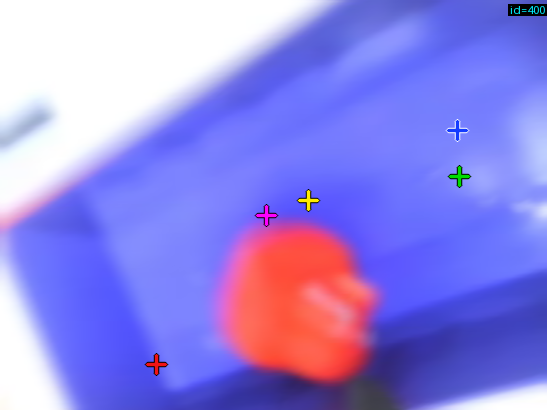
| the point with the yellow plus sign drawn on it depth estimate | 0.22 m |
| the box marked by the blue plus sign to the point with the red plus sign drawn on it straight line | 0.18 m |
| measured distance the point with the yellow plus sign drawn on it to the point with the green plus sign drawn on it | 0.06 m |
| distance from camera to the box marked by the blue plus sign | 0.19 m |
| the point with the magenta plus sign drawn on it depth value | 0.22 m |
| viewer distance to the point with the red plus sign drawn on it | 0.24 m |
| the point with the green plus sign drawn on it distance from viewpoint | 0.19 m |
